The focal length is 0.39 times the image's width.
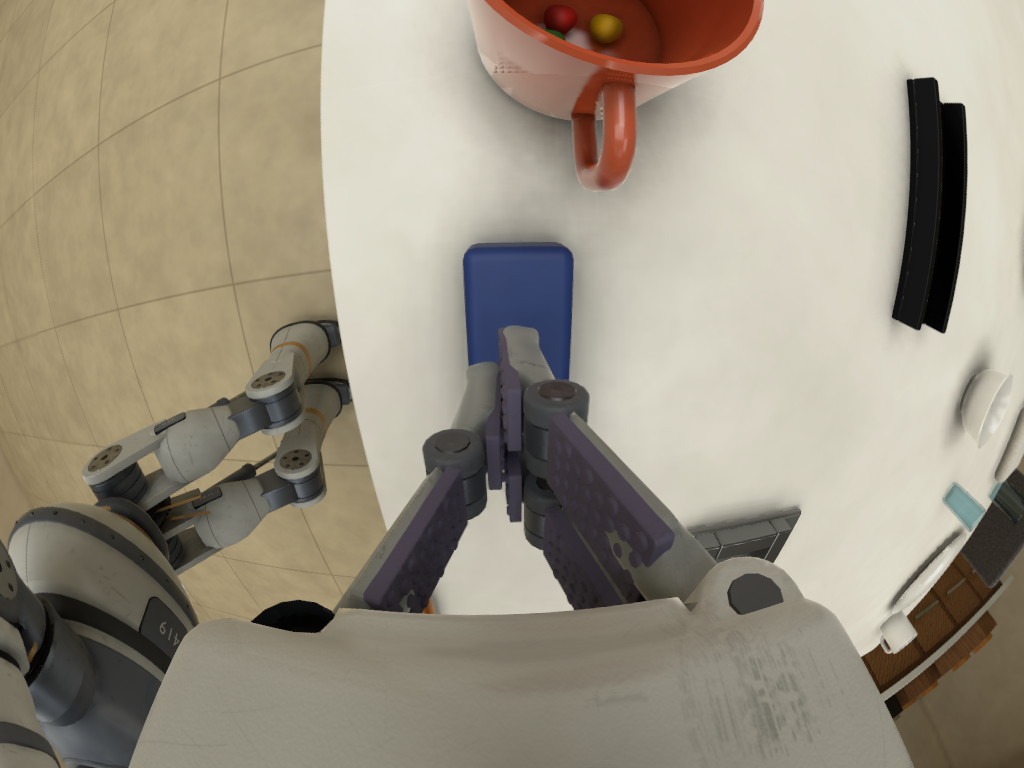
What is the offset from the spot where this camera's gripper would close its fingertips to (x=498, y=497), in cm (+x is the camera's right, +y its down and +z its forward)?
(-0.6, 7.0, 13.1)

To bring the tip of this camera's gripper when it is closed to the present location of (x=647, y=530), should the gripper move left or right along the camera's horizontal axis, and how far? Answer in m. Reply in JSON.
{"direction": "right", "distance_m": 0.022}

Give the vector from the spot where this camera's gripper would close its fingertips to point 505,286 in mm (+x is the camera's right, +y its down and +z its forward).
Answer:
(0, -50, 40)

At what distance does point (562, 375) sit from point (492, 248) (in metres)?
0.069

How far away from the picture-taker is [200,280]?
2.849ft

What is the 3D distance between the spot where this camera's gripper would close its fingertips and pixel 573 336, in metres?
0.096

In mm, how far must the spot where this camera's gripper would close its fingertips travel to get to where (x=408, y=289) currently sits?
102

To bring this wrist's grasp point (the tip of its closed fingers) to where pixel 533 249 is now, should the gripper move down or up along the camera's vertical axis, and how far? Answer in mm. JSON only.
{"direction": "up", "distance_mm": 66}

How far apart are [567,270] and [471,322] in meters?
0.049

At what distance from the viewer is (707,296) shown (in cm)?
20.4

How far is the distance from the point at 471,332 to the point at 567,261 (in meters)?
0.054

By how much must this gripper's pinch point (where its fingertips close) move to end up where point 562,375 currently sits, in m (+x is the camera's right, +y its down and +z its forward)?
(0.027, -0.011, 0.060)

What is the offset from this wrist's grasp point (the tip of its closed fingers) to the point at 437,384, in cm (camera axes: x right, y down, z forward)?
(-3.9, -0.7, 9.3)

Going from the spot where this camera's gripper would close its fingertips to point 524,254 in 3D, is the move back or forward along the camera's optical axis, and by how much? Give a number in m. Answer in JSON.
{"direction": "forward", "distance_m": 0.035}

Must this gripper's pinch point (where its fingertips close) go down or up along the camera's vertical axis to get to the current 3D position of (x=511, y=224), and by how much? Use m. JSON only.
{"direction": "up", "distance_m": 0.086}

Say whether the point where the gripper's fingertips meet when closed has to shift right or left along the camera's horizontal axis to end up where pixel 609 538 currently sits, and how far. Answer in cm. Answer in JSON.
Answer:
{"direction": "right", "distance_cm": 1.9}

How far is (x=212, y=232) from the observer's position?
814mm

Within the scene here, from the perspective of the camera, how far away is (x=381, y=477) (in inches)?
9.91

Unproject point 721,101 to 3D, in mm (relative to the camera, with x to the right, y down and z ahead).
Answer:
(113, -153, 154)

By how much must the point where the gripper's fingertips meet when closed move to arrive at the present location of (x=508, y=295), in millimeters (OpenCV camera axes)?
(1, -46, 42)
